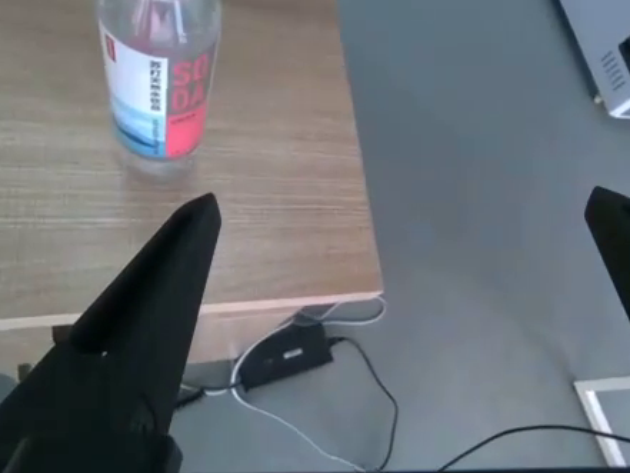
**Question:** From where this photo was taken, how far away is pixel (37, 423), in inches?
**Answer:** It's roughly 2.7 in from the lens.

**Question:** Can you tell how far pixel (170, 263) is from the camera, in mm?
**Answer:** Somewhere near 96 mm.

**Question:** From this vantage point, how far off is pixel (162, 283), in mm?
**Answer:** It's roughly 92 mm from the lens.

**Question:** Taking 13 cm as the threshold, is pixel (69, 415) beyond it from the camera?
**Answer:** no

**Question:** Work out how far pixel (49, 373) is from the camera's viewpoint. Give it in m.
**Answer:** Maybe 0.075 m.

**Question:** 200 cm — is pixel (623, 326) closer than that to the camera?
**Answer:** yes

